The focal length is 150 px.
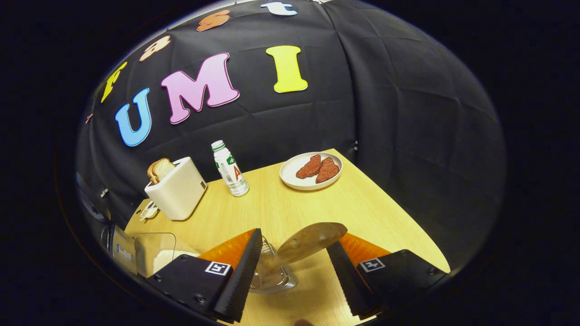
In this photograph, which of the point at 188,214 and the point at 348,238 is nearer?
the point at 348,238

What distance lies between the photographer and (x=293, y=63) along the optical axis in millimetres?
559

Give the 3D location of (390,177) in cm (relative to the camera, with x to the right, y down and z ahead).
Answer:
(56.3, 6.3, 67.9)

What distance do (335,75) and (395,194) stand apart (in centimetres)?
84.4

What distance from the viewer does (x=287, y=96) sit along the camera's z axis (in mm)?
639

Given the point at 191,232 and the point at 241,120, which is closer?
the point at 191,232

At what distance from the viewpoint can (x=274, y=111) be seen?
660 millimetres

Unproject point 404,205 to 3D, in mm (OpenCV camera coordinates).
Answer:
(652, 250, 619)

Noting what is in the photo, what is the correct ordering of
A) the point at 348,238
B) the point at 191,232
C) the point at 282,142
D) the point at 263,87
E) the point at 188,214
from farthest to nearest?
the point at 282,142
the point at 263,87
the point at 188,214
the point at 191,232
the point at 348,238

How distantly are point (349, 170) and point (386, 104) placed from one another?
480 mm

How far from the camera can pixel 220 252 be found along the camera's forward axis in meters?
0.09

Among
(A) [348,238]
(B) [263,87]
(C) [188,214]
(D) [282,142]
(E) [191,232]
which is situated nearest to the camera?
(A) [348,238]

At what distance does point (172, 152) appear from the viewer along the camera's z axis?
586 mm

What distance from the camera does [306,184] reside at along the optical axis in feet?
1.46

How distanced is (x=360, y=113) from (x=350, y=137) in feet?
0.64

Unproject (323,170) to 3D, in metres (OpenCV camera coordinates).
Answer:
(0.106, 0.010, 0.465)

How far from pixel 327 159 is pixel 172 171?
553 mm

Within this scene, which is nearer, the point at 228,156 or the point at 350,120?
the point at 228,156

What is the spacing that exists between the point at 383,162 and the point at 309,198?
578mm

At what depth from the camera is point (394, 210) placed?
26.0cm

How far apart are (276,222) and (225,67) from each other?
2.516ft

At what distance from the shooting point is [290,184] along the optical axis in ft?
1.41

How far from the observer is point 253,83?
0.57m
